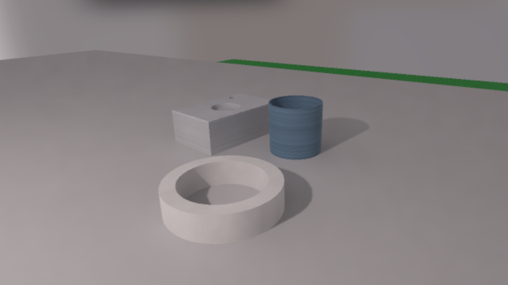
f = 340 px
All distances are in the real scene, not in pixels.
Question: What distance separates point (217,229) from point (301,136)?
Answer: 16 centimetres

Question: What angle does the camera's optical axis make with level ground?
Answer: 21°

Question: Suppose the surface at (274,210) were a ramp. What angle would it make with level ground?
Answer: 90°

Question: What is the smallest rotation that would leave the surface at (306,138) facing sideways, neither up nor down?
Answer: 1°

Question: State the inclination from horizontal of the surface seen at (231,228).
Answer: 90°

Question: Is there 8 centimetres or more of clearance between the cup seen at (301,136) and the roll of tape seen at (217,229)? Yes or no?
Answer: no

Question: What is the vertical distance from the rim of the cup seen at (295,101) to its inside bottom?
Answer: 6 centimetres

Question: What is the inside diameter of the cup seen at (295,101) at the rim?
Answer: 6 centimetres

